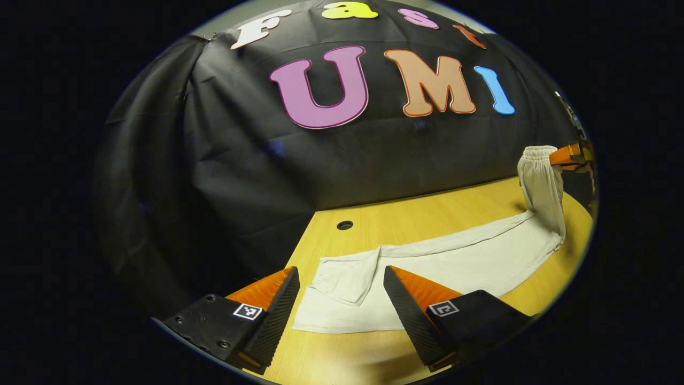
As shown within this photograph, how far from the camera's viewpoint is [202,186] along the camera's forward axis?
1.660 feet

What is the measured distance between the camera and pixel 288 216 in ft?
2.072

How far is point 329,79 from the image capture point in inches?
15.89

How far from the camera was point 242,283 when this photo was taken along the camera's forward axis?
0.613 metres

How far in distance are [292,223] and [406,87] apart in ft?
2.261

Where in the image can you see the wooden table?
[427, 211]

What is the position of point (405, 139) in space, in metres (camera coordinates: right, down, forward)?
(0.204, -0.208, 0.496)

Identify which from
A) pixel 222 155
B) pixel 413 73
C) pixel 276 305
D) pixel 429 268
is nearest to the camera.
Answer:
pixel 276 305

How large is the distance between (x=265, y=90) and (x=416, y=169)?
23.01 inches

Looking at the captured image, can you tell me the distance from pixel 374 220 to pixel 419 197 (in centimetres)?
21.2

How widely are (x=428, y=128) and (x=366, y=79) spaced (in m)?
0.265

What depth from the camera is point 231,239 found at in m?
0.644

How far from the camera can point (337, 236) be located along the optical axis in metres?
0.493

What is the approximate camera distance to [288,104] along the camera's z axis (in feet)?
1.428

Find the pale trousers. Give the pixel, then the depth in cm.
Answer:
(460, 262), 26.4 cm

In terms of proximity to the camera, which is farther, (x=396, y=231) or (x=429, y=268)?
(x=396, y=231)

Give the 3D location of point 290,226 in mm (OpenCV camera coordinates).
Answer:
(-207, 140, 655)

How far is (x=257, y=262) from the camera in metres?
0.726

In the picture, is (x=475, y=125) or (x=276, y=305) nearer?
(x=276, y=305)
